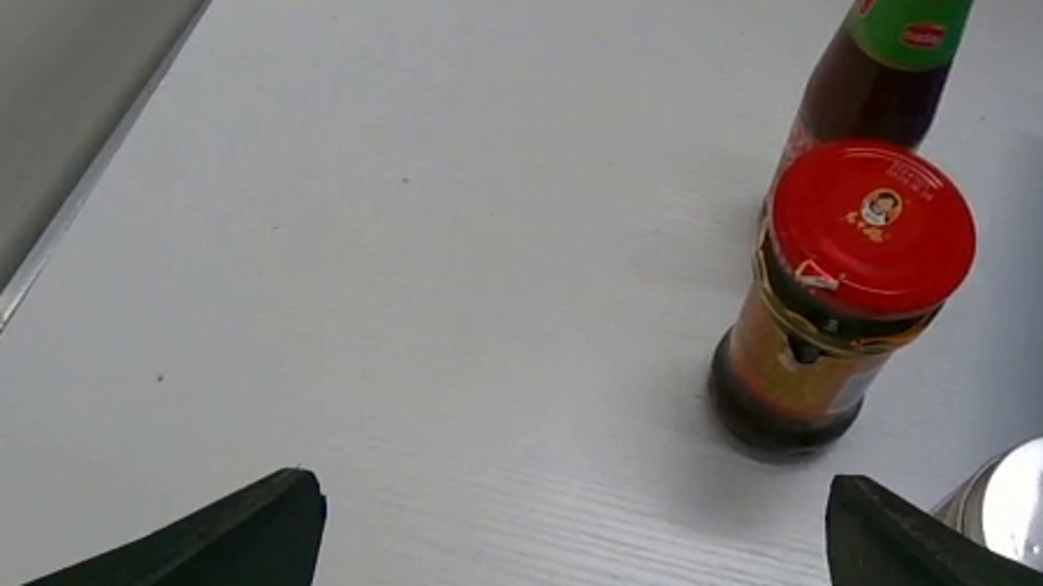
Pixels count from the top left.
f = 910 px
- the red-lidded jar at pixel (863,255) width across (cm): 5.6
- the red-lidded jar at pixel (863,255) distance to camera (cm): 27.7
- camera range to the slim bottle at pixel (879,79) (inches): 13.0
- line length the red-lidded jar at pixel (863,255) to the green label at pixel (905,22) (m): 0.096
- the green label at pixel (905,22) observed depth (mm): 312
